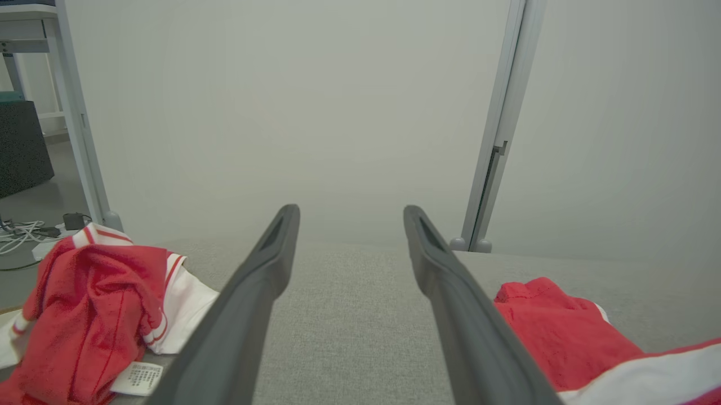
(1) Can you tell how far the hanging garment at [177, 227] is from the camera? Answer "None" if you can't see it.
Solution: None
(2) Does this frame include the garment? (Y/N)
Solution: Y.
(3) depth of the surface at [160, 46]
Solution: The depth is 0.581 m.
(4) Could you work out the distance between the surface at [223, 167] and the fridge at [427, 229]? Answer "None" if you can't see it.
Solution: None
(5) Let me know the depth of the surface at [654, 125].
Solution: That's 0.596 m.
